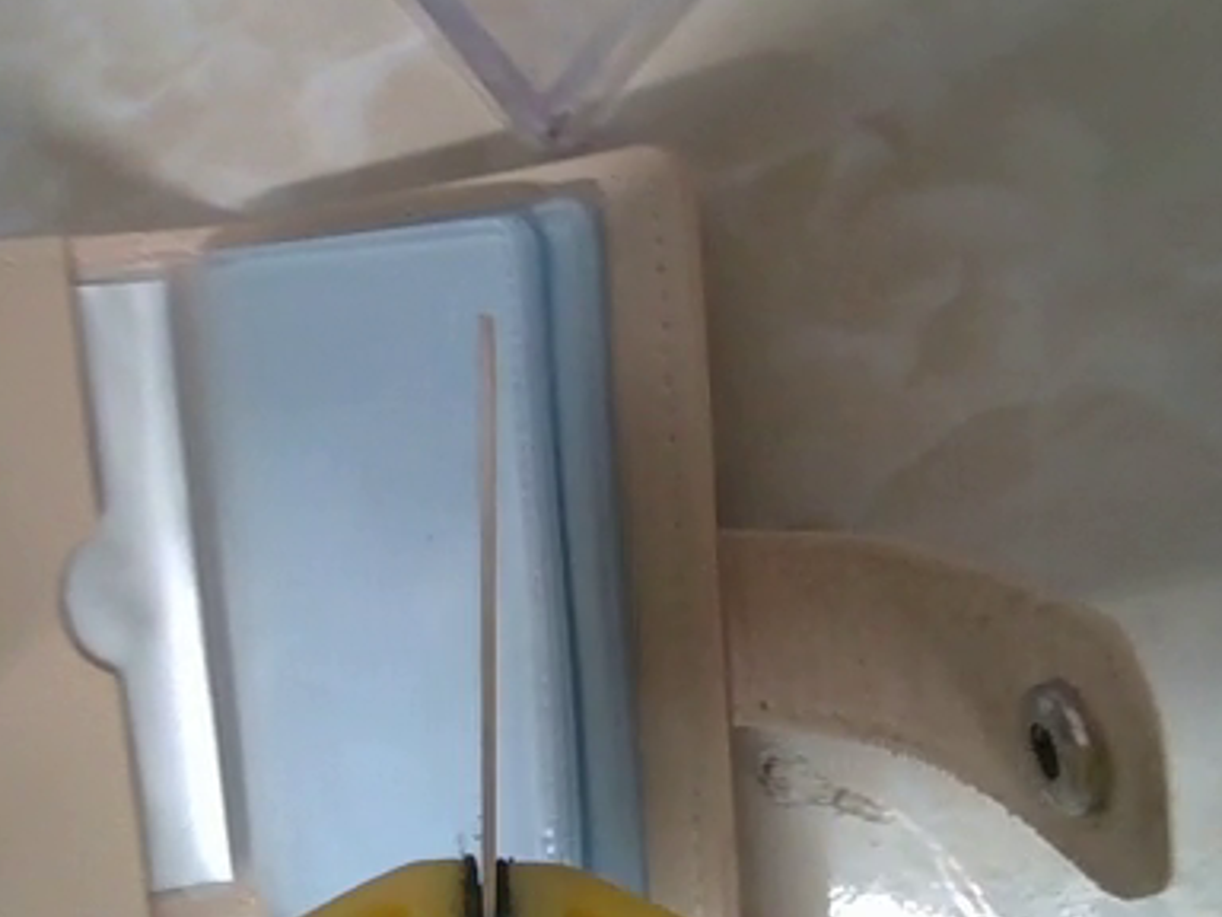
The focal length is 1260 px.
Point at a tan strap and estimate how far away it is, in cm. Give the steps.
Position in the image: (905, 651)
Edge pixels: (719, 578), (1162, 779)
Apparent span = sqrt((1162 - 719)^2 + (779 - 578)^2) = 486 px
Physical span: about 4.8 cm
Depth = focal length * physical span / apparent span = 1260 * 4.8 / 486 = 12.4 cm
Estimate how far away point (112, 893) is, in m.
0.179
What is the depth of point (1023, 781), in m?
0.116
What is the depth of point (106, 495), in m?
0.178
